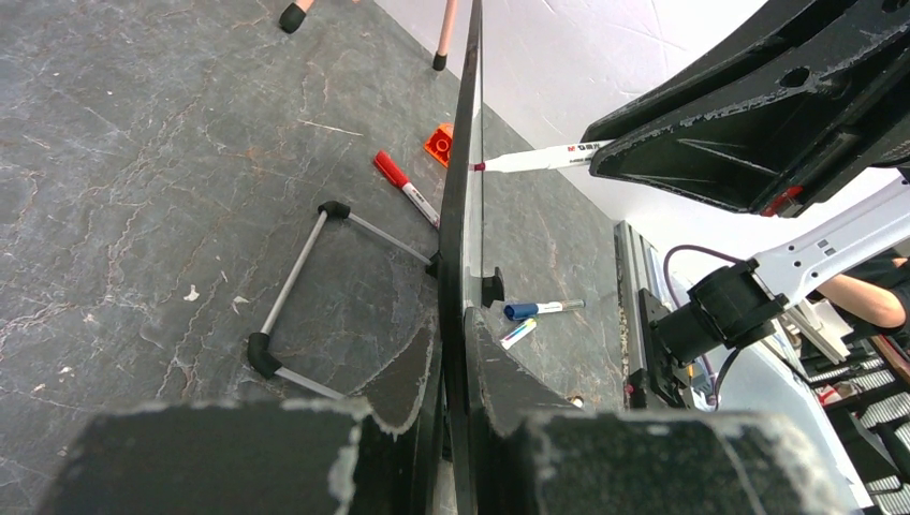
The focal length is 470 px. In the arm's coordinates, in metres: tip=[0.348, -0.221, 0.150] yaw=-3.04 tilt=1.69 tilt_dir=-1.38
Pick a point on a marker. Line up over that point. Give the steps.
Marker: pixel (383, 161)
Going straight down, the gripper lands at: (294, 474)
Offset right in the image ≈ 0.004 m
Offset up in the image ≈ 0.288 m
Image right, in the arm's axes = (cos(yaw), sin(yaw)) = (cos(-3.04), sin(-3.04)) = (-0.995, -0.101)
Image up, in the arm's axes = (-sin(yaw), cos(yaw)) = (0.101, -0.995)
Move = offset right * image right + offset up * image up = 0.004 * (-0.995, -0.101) + 0.288 * (0.101, -0.995) = (0.025, -0.287) m
Goal = tip + move = (0.348, -0.221) + (0.025, -0.287) = (0.373, -0.508) m
Distance to move = sqrt(0.025^2 + (-0.287)^2) = 0.288 m
Lined up before moving (within 0.02 m)? 0.288 >= 0.02, so no
